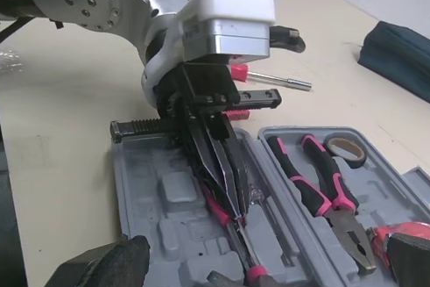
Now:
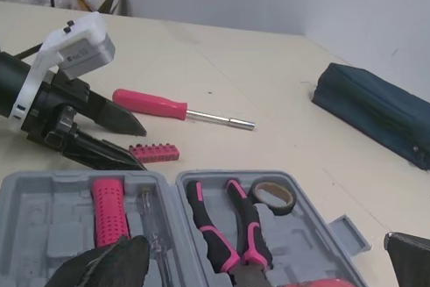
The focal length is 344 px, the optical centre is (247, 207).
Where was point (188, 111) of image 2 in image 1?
[249, 72]
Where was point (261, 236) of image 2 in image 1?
[345, 185]
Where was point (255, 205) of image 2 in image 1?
[333, 158]
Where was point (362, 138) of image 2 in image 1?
[411, 97]
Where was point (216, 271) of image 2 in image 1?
[313, 215]
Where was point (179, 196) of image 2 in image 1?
[266, 149]
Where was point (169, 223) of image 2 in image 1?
[264, 173]
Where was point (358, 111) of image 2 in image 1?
[407, 71]
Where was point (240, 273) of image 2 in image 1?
[334, 217]
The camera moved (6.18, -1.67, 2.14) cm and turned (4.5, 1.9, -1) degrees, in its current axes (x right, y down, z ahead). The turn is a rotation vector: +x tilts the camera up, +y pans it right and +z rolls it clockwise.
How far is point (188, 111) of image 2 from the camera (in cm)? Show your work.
Same point in image 1: (249, 72)
Lens distortion: small
With the camera's turn undone = (249, 72) rotated by (-4.5, -1.9, 1) degrees = (240, 102)
Disparity in x = 240 - 188 = 52 px
Pixels from centre = 240 - 247 = -7 px
Depth = (focal length * move right - pixels from centre * move ahead) / disparity = (344 * 6.18 - (-7) * 2.14) / 52 = (2125.92 - (-14.98)) / 52 = 2140.9 / 52 = 41.2 cm
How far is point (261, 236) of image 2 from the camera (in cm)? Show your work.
Same point in image 1: (345, 185)
Lens distortion: small
With the camera's turn undone = (345, 185) rotated by (-4.5, -1.9, 1) degrees = (333, 214)
Disparity in x = 333 - 261 = 72 px
Pixels from centre = 333 - 247 = 86 px
Depth = (focal length * move right - pixels from centre * move ahead) / disparity = (344 * 6.18 - 86 * 2.14) / 72 = (2125.92 - 184.04) / 72 = 1941.88 / 72 = 27.0 cm
